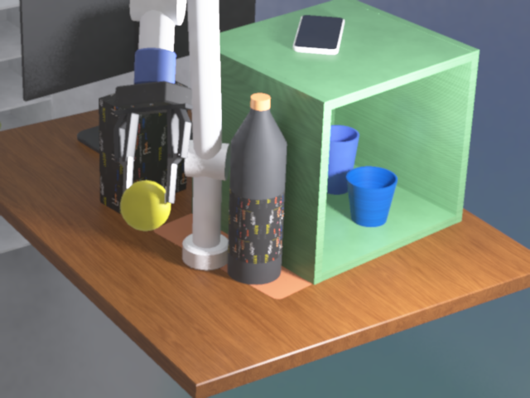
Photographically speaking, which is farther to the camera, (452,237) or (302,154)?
(452,237)

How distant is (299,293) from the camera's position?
2.55 meters

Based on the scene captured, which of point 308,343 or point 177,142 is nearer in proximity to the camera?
point 177,142

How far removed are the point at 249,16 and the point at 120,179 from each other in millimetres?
531

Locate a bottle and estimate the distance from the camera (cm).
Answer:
(257, 196), 249.4 cm

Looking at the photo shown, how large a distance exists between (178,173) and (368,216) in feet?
1.18

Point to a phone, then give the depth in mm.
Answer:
[319, 34], 2655 mm

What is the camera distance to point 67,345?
12.926 feet

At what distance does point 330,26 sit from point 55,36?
0.49 meters

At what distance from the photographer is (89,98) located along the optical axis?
13.637 feet

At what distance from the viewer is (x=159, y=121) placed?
275.1 cm

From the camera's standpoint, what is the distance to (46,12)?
277.4cm

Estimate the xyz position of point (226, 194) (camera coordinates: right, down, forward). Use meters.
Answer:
(-0.065, -0.008, 2.685)

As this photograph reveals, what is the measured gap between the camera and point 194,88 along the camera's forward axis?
2438 millimetres

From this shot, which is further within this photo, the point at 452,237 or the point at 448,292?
the point at 452,237

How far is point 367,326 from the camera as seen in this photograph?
8.100 feet

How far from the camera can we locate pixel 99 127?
8.970 ft

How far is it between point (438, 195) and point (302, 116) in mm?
418

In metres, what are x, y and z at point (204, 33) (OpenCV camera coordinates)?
(-0.090, -0.245, 2.363)
